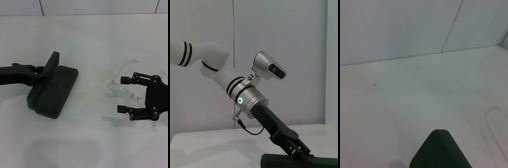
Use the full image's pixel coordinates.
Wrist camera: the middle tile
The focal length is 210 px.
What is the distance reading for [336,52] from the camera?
0.814 m

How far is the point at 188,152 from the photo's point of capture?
2.014ft

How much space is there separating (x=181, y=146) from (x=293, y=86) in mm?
475

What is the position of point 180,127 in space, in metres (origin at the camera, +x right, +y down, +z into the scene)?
(-0.279, 0.165, 0.792)

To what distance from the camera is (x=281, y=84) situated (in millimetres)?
852

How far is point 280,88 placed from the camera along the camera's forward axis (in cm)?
85.3

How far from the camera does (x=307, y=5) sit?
83.0cm

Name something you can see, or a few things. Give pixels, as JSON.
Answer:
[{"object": "case", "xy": [306, 162]}]

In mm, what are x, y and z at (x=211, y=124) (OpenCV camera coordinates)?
(-164, 158, 814)

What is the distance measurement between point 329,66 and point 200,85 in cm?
50.6

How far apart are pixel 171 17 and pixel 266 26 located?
344 millimetres

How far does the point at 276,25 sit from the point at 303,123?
1.356 ft

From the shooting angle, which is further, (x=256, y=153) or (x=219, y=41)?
(x=219, y=41)

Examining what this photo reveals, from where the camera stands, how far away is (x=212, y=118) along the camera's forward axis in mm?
811

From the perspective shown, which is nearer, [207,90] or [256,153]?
[256,153]

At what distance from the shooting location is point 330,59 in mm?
851

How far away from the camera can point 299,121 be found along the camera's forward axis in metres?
0.888

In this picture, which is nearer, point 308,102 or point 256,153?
point 256,153
